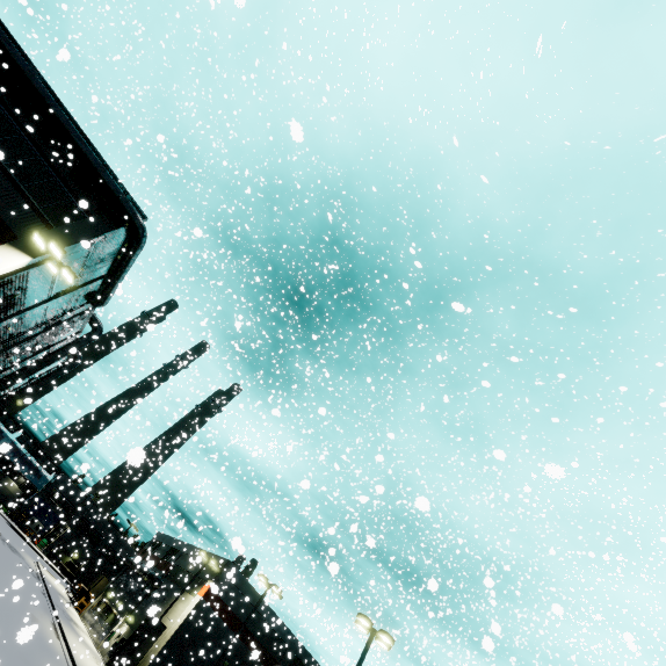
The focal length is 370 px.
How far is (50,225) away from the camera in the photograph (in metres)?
17.8

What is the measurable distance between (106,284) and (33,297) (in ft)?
12.2

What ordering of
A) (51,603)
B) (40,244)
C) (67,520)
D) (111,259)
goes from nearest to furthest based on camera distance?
(40,244)
(111,259)
(51,603)
(67,520)

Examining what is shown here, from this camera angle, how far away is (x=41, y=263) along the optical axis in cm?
1634

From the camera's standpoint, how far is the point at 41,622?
28455mm

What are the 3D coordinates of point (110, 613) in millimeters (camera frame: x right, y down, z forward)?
(-24299, 30617, 42899)

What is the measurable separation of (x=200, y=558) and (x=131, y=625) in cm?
4186

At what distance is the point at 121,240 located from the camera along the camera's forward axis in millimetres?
21951

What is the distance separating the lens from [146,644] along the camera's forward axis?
34461 mm

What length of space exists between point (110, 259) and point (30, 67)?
32.8 feet

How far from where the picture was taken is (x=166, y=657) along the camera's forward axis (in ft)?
105

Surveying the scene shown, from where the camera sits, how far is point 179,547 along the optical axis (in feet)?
150

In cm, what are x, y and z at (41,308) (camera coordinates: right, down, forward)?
(-1813, -165, 2383)

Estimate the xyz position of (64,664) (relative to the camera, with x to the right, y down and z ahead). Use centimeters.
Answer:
(-1677, 2066, 2470)

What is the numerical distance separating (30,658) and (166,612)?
1458 centimetres

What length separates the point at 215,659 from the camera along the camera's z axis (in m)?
34.3

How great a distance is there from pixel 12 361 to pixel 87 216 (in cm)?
2247

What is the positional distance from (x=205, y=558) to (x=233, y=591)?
4138mm

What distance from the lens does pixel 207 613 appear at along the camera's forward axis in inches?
1372

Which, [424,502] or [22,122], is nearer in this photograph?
[424,502]

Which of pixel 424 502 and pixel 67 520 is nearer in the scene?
pixel 424 502

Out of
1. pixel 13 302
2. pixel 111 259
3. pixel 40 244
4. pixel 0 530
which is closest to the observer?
pixel 40 244

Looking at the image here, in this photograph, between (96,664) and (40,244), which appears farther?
(96,664)
